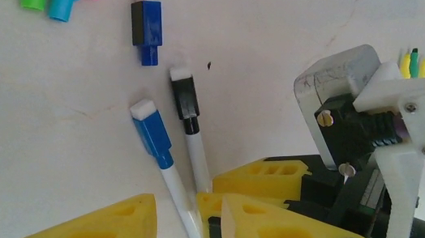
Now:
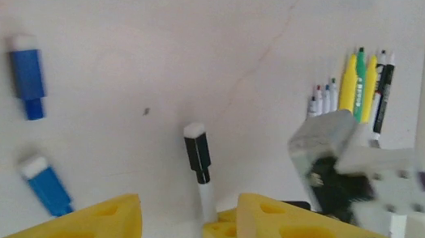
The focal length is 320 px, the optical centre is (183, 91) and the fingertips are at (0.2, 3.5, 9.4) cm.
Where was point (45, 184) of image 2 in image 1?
[151, 127]
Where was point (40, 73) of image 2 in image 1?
[160, 23]
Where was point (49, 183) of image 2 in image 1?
[155, 126]
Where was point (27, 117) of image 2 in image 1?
[141, 63]
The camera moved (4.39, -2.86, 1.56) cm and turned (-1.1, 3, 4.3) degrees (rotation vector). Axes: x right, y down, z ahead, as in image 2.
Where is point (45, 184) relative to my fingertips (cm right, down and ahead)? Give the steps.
Match in image 1: (151, 127)
Lens distortion: small
Corrected for the turn = (151, 127) rotated by (1.1, -3, -4.3) degrees = (137, 124)
Disparity in x = 137 - 45 = 92 px
Pixels from centre = 137 - 183 = -46 px
Depth = (focal length * move right - pixels from centre * move ahead) / disparity = (320 * 4.39 - (-46) * 1.56) / 92 = (1404.8 - (-71.76)) / 92 = 1476.56 / 92 = 16.0 cm
Right of the camera ~ -7.0 cm
Down from the camera ~ 4.8 cm
From the fingertips = (right, down, depth) - fingertips = (-7.0, 4.8, 16.0) - (0.2, 3.5, 9.4) = (-7.2, 1.3, 6.6) cm
If I closed now, would that point be between the fingertips? no
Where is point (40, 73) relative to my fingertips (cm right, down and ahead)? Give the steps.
Match in image 1: (160, 23)
Lens distortion: small
Corrected for the turn = (160, 23) rotated by (1.1, -3, -4.3) degrees = (138, 19)
Disparity in x = 138 - 40 = 98 px
Pixels from centre = 138 - 183 = -45 px
Depth = (focal length * move right - pixels from centre * move ahead) / disparity = (320 * 4.39 - (-45) * 1.56) / 98 = (1404.8 - (-70.2)) / 98 = 1475 / 98 = 15.1 cm
Right of the camera = (x - centre x) * depth / focal length = (40 - 183) * 15.1 / 320 = -6.7 cm
Down from the camera = (y - centre y) * depth / focal length = (73 - 91) * 15.1 / 320 = -0.8 cm
From the fingertips = (right, down, depth) - fingertips = (-6.7, -0.8, 15.1) - (0.2, 3.5, 9.4) = (-6.9, -4.3, 5.7) cm
If I closed now, would that point be between the fingertips? no
